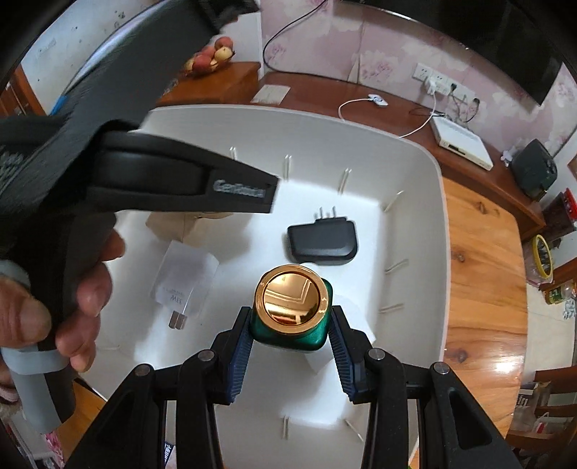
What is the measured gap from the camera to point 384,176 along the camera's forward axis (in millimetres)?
186

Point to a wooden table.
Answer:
(483, 274)

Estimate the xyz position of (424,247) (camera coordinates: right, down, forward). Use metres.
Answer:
(0.095, -0.005, 0.139)

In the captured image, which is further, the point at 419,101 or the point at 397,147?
the point at 419,101

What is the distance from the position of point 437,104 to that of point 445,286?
46.62 inches

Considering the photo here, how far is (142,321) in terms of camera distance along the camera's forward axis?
0.171m

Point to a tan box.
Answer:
[188, 226]

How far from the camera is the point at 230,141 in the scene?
0.192m

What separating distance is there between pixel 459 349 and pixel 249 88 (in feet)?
3.463

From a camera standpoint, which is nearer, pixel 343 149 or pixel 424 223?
pixel 424 223

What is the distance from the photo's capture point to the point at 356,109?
0.728m

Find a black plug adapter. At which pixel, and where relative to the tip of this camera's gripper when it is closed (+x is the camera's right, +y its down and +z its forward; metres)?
[323,242], offset (0.025, -0.047, 0.050)

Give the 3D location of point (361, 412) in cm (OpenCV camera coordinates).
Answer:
(5.7, 12.9, 14.3)

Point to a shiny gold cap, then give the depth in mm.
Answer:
(292, 299), 92 mm

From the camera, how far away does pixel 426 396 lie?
56mm

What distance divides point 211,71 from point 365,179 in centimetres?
96.6

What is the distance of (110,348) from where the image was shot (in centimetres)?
14.4

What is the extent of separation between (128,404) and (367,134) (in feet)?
0.699

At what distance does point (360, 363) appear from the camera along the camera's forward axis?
0.229ft

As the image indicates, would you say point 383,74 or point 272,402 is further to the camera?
point 383,74

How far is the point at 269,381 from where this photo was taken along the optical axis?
15.9 centimetres
